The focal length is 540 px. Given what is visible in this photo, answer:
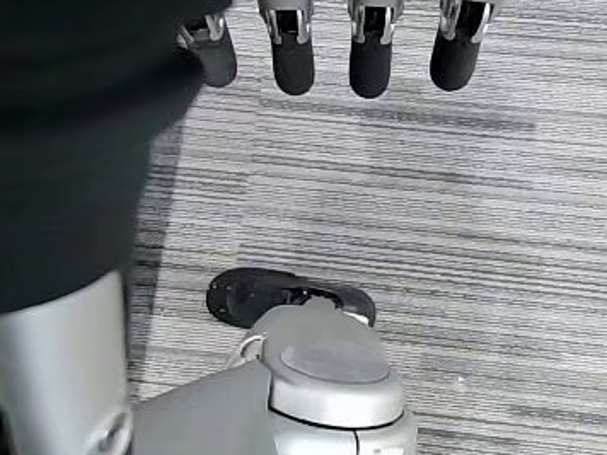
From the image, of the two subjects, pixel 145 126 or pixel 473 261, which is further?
pixel 473 261

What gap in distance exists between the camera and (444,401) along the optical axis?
578 millimetres

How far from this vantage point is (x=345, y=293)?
0.575 metres

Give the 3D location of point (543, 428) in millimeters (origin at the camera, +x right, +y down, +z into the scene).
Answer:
(250, 210, 565)

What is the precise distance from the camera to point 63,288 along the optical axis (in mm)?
75

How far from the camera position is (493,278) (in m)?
0.579

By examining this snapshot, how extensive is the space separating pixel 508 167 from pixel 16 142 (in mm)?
595

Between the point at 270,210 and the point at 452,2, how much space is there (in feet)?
1.564

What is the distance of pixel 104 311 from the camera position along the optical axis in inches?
3.64

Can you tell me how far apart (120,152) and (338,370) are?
0.246 meters

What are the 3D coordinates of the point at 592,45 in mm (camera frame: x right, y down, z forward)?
(330, -209, 587)

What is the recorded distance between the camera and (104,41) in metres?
0.053

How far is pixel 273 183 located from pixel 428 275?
8.01 inches

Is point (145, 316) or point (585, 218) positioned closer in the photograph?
point (585, 218)

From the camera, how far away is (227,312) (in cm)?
58.6

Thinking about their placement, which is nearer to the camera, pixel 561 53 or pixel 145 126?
pixel 145 126

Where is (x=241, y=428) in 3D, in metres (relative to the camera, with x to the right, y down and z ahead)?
(-0.028, 0.092, 0.256)

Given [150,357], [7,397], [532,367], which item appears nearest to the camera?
[7,397]

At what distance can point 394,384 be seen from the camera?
29.5 centimetres

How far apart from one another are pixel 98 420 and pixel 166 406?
15.7cm

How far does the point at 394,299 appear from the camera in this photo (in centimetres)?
58.9

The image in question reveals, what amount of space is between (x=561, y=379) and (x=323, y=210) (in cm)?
31.1

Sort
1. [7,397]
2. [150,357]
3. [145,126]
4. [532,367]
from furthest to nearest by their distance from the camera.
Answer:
[150,357] → [532,367] → [7,397] → [145,126]
